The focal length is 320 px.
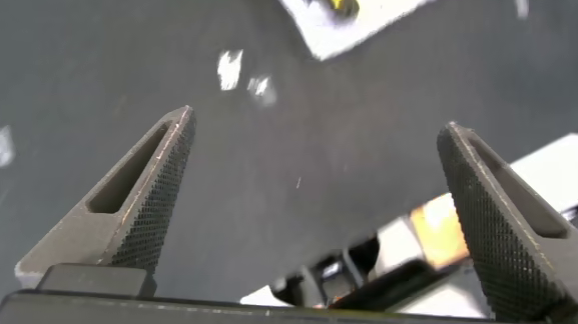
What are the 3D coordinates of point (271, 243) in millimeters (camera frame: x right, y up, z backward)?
(-17, -82, -326)

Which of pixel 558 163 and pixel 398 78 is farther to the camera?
pixel 558 163

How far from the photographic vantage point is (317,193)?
0.332 m

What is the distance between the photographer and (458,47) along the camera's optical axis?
357 mm

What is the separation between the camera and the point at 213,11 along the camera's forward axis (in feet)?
0.968

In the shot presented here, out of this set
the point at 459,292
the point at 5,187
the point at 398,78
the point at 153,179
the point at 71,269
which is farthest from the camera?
the point at 459,292

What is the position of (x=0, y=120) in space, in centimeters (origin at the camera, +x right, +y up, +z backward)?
(-24.1, 3.5, -26.2)

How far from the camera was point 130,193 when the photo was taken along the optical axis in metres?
0.083

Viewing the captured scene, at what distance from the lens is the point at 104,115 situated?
280 mm

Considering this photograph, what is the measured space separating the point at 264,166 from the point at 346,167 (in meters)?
0.085

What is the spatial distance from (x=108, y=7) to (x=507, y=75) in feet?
1.390

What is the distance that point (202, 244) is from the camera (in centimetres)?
31.0

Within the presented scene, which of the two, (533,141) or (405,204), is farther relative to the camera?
(533,141)

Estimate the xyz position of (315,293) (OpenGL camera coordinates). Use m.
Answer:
(0.027, -0.138, -0.342)

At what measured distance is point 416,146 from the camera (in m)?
0.354

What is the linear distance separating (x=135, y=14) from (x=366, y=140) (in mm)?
250

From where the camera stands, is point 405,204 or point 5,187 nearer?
point 5,187

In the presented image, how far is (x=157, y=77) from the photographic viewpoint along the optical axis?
0.945 ft

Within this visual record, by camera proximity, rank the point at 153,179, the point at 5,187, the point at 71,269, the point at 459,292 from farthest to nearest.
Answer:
the point at 459,292 → the point at 5,187 → the point at 153,179 → the point at 71,269

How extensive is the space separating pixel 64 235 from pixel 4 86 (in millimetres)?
279

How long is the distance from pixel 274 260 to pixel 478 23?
0.343 m

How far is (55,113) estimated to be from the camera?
27.1 cm

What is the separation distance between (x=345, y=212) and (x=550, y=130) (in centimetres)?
27.8
